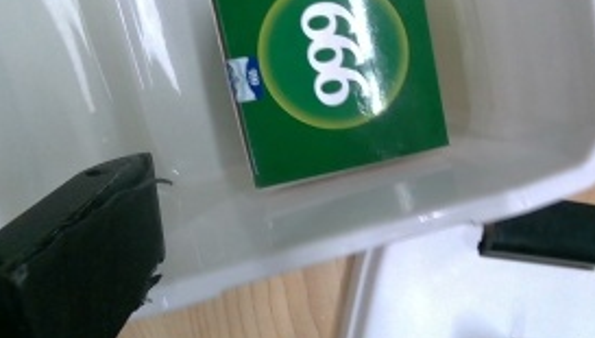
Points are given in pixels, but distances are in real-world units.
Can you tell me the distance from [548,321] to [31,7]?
1.007 feet

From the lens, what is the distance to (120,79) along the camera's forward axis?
0.804ft

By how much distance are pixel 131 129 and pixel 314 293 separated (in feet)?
0.427

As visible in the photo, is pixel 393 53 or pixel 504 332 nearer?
pixel 393 53

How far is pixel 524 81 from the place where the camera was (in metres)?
0.250

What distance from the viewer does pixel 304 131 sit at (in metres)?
0.170

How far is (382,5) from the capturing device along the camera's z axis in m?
0.162

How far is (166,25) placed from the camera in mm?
240

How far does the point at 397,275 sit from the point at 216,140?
0.380ft

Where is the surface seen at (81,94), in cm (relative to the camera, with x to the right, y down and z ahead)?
(-10.5, -3.7, 24.6)

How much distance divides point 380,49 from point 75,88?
16.0 centimetres

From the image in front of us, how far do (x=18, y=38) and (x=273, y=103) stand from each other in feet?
0.490

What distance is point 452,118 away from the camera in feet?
0.830

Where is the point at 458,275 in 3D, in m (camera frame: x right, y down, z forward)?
(0.084, 0.055, 0.240)

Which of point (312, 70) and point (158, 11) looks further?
point (158, 11)

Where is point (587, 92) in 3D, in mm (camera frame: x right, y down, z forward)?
(166, -43, 252)

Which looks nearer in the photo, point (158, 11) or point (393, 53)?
point (393, 53)

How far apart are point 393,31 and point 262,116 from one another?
0.055 meters

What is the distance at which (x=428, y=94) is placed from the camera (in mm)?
167

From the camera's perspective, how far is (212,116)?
0.819 ft

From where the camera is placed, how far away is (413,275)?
0.785ft
